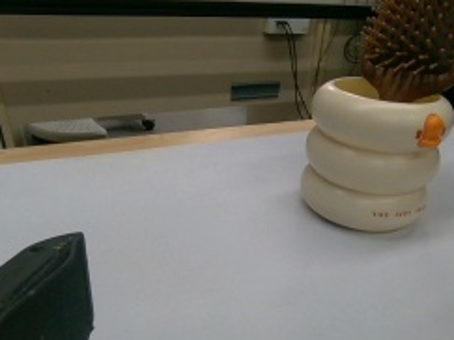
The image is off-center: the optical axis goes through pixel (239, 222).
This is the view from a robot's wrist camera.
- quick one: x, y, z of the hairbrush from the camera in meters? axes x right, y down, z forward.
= (0.132, -0.137, 0.287)
